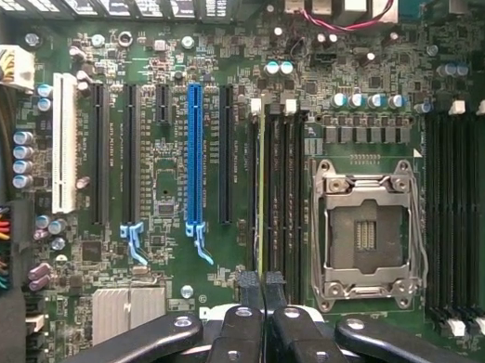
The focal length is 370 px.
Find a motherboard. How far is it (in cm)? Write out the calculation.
Position in the image: (191, 156)
Edges: (15, 185), (459, 183)
Span in pixels = √((459 - 15)² + (185 - 183)²) = 444 px
True span ≈ 29.6 cm
Distance = focal length × true span / span in pixels = 370 × 29.6 / 444 = 24.7 cm
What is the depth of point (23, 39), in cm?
23.7
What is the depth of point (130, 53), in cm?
24.2
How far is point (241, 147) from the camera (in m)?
0.247
